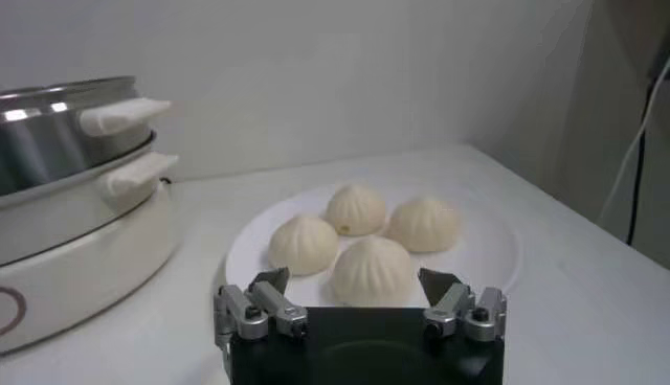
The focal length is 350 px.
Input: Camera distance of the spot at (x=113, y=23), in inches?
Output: 23.4 inches.
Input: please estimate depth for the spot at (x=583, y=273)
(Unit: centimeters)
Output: 33.8 centimeters.
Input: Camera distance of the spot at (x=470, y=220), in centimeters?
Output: Approximately 42.5 centimeters.
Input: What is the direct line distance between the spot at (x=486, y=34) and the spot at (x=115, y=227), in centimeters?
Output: Roughly 65.4 centimeters.
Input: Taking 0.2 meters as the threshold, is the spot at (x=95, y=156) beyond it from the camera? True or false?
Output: True.
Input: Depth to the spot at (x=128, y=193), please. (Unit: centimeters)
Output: 35.2 centimeters.
